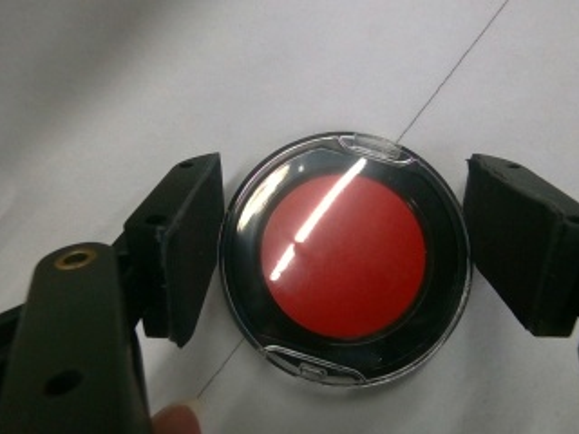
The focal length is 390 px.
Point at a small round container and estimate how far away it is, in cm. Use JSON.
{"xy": [346, 266], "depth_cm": 9.6}
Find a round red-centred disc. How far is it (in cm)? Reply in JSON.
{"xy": [342, 243], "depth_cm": 9.7}
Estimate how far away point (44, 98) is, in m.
0.11
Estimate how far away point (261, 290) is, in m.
0.10
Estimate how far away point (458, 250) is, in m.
0.10
